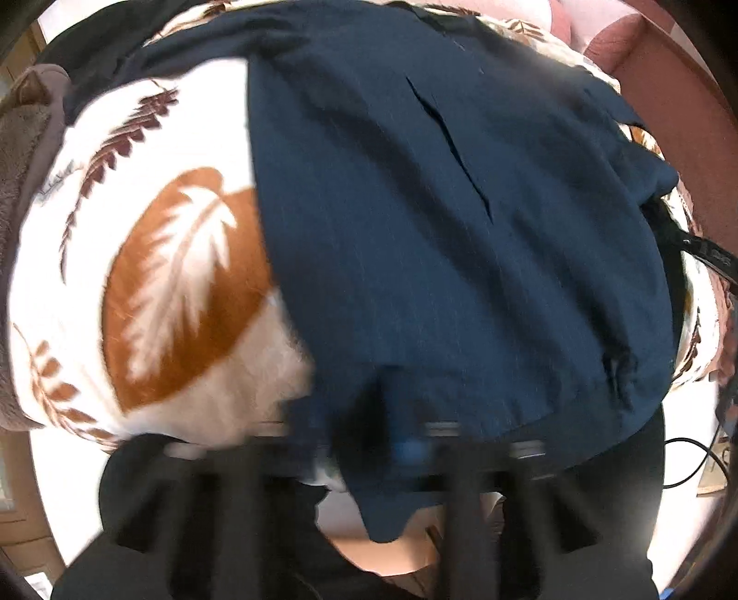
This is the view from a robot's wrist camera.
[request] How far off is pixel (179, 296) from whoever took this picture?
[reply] 11.6 centimeters
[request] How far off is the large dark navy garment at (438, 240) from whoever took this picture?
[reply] 13.1 centimeters
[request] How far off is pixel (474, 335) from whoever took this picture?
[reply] 12.2 centimeters
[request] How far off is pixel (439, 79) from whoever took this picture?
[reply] 16.6 centimeters
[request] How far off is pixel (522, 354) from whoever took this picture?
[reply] 12.1 centimeters
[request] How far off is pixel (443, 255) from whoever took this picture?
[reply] 13.0 centimeters
